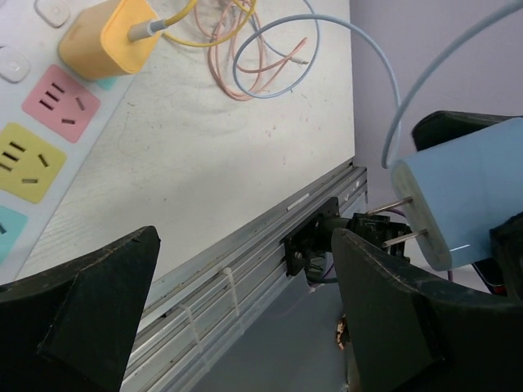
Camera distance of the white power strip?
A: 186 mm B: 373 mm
A
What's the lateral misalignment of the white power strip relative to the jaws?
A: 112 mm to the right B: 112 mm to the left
B
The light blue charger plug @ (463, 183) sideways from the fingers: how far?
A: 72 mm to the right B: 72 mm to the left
A
